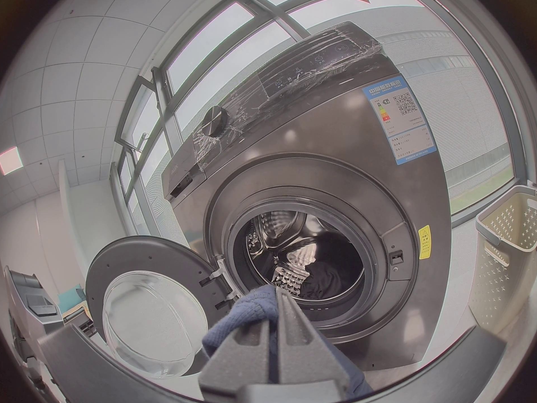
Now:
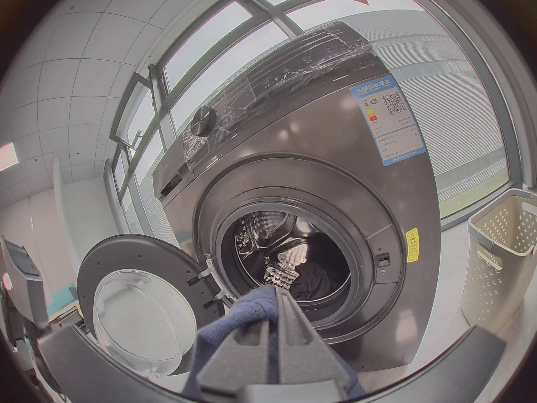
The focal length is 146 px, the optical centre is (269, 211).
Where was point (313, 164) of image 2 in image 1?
[328, 163]
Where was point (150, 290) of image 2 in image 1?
[160, 291]
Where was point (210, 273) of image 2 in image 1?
[221, 274]
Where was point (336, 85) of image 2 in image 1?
[349, 85]
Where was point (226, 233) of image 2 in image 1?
[239, 233]
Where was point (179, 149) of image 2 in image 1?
[188, 150]
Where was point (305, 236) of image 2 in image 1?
[315, 236]
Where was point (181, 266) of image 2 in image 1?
[193, 267]
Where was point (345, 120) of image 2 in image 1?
[359, 120]
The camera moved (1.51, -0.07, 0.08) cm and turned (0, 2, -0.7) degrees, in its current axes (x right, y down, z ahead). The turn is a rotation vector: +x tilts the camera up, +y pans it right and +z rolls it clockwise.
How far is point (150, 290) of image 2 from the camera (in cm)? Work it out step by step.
Same point in image 1: (160, 291)
Lens distortion: too large to triangulate
Depth ≈ 25.7 cm
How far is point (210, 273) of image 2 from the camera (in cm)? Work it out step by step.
Same point in image 1: (221, 274)
Lens distortion: too large to triangulate
Depth ≈ 36.5 cm
